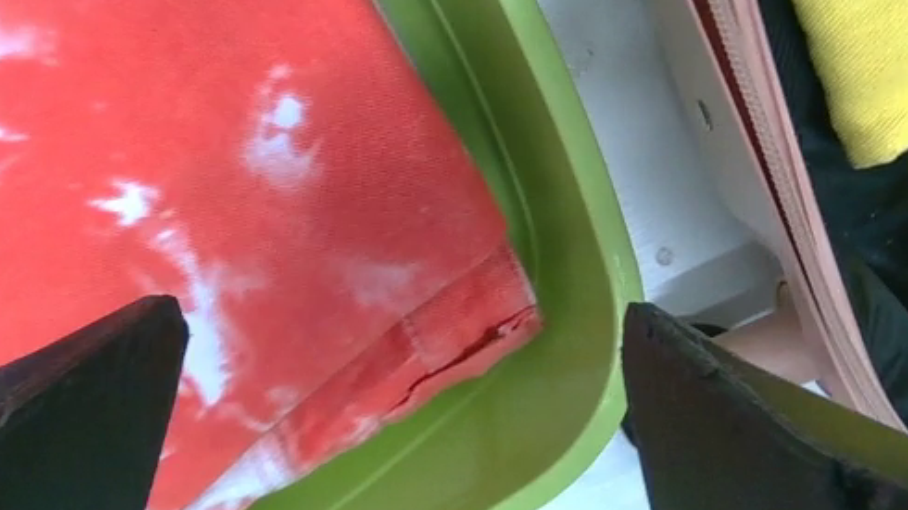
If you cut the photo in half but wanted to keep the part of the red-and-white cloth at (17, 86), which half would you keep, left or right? left
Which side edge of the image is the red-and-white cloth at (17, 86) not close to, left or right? right
